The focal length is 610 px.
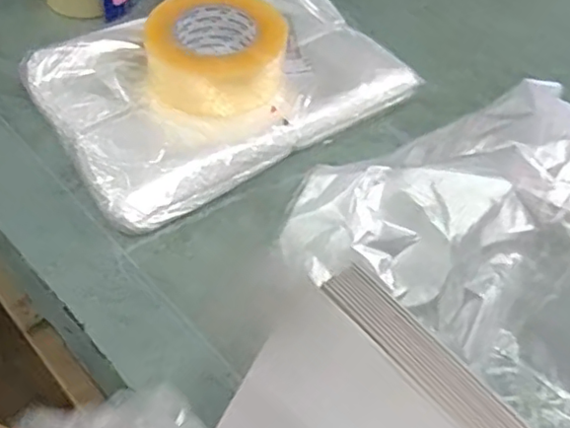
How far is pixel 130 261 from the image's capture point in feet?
1.633

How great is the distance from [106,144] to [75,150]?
1.17 inches

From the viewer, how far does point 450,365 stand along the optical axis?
0.284m

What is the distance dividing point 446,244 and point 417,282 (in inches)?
1.45

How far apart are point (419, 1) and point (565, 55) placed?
18.0 cm

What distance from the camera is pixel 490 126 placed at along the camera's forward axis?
0.495 meters

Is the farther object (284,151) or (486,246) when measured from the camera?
(284,151)

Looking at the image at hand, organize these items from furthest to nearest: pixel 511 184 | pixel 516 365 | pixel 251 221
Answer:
pixel 251 221 > pixel 516 365 > pixel 511 184

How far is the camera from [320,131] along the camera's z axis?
1.926ft

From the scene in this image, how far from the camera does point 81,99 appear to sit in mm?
556

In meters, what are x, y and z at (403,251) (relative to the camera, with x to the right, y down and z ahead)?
(0.088, 0.028, 0.476)

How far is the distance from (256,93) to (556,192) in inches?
10.48

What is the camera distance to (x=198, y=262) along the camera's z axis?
50.8 centimetres

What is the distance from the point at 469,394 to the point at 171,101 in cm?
37.7

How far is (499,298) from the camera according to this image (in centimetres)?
46.1

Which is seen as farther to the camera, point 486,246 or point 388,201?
point 388,201

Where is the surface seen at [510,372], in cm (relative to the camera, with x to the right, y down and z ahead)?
(16.4, 11.5, 47.8)

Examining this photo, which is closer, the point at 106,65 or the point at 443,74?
the point at 106,65

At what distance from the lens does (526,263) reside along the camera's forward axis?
0.453 m

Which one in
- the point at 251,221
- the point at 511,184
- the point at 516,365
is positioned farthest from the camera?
the point at 251,221

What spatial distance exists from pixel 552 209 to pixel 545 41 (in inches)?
15.67

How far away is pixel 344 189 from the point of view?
50.6 cm

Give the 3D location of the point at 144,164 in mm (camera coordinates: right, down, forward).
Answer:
(-122, -43, 517)
